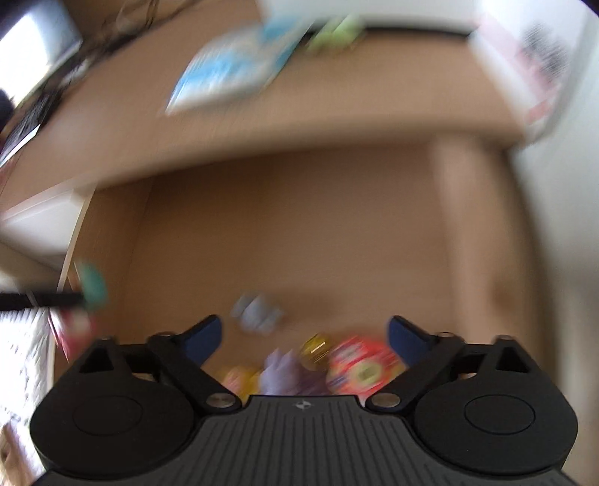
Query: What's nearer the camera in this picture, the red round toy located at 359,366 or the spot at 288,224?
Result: the red round toy located at 359,366
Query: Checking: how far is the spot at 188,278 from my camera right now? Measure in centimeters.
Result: approx. 27.5 centimetres
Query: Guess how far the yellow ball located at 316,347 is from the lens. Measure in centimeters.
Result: approx. 22.1 centimetres
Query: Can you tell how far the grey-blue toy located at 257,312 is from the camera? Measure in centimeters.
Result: approx. 23.5 centimetres
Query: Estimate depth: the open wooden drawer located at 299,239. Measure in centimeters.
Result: approx. 25.8 centimetres
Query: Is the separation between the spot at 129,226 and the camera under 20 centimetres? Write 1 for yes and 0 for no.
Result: 0
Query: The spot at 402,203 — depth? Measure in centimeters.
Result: approx. 25.0 centimetres
